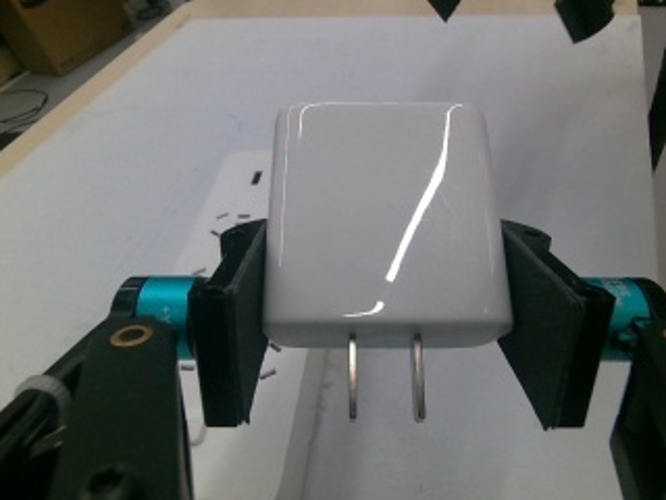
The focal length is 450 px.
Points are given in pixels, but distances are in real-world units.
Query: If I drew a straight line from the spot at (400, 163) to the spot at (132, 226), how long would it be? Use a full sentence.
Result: The direct distance between the spot at (400, 163) and the spot at (132, 226) works out to 28.2 cm.
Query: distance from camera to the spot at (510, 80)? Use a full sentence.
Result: From the viewpoint of this photo, the spot at (510, 80) is 36.7 cm away.
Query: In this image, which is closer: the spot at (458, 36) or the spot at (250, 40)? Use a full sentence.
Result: Of the spot at (458, 36) and the spot at (250, 40), the camera is closer to the spot at (458, 36).
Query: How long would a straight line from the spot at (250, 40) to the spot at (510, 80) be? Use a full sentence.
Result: The vector from the spot at (250, 40) to the spot at (510, 80) has a length of 29.3 cm.
